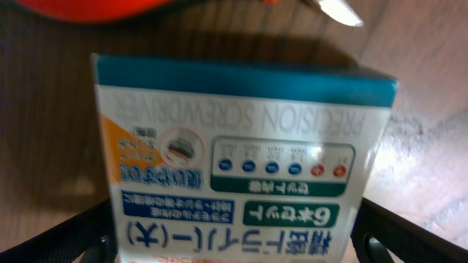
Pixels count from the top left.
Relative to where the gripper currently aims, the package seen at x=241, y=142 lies 0 centimeters right and 4 centimeters up.
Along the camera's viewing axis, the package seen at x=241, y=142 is 6 centimeters out.
